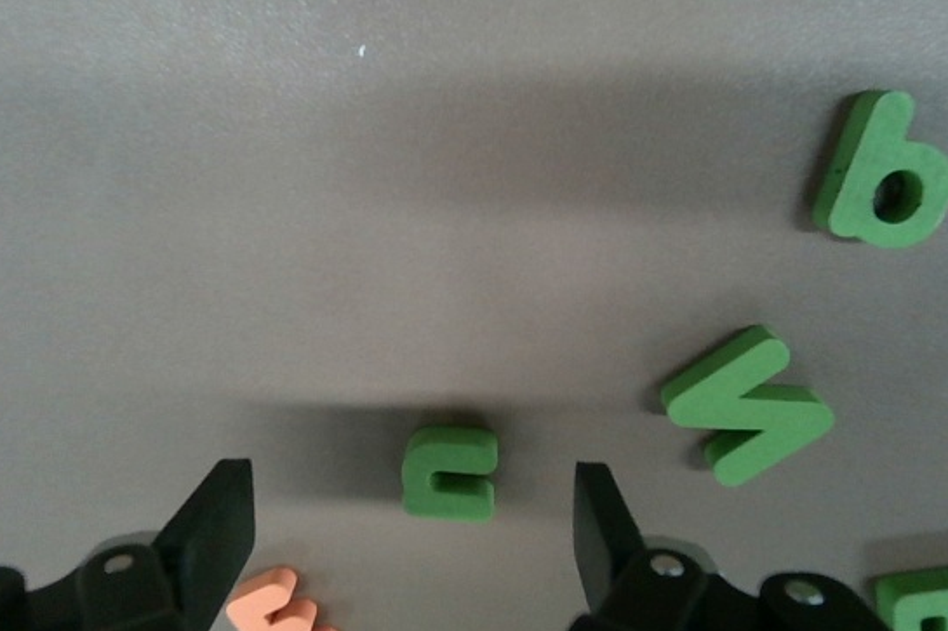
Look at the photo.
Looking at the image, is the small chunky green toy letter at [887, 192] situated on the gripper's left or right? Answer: From what I can see, right.
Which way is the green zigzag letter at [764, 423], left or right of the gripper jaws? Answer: Going by the photo, right.
